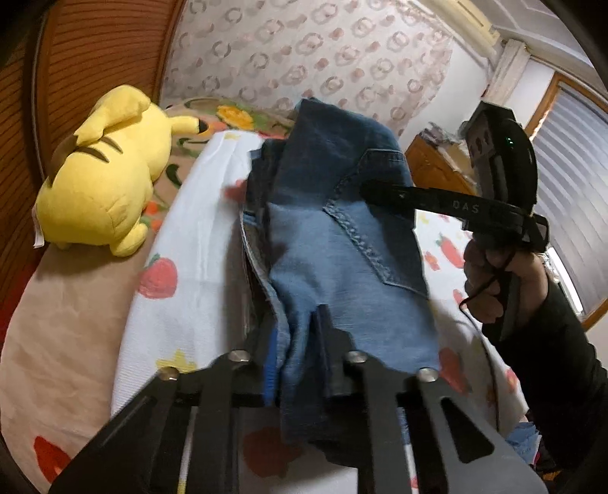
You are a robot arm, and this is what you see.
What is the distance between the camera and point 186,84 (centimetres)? About 137.7 centimetres from the camera.
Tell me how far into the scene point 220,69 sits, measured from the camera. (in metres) About 1.336 metres.
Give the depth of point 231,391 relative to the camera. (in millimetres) Depth: 62 millimetres.
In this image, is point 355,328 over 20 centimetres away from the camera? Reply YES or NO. NO
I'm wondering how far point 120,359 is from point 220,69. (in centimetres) Approximately 201.1 centimetres.
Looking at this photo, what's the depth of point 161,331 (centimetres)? 11.9 centimetres from the camera.
